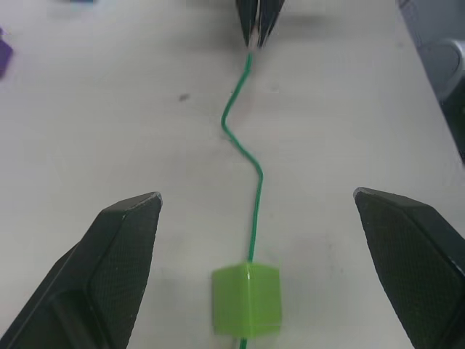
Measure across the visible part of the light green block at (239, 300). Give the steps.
Real size: about 3.1 cm
Edges: (213, 301), (280, 299)
Apparent size = sqrt((280 - 213)^2 + (301 - 299)^2) = 67 px
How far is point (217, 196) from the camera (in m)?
0.155
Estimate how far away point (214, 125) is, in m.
0.176
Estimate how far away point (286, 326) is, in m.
0.122
